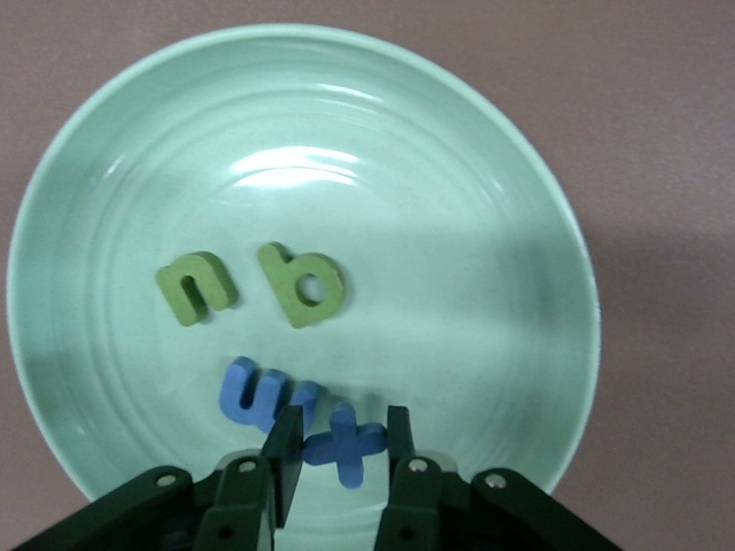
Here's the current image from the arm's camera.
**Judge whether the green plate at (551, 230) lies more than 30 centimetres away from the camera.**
No

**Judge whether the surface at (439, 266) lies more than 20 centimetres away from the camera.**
No

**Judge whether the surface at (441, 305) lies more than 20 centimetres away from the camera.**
No

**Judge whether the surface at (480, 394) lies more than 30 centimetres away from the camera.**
No

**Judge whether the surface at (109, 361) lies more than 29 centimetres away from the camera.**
No

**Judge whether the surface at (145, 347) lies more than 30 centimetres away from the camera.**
No

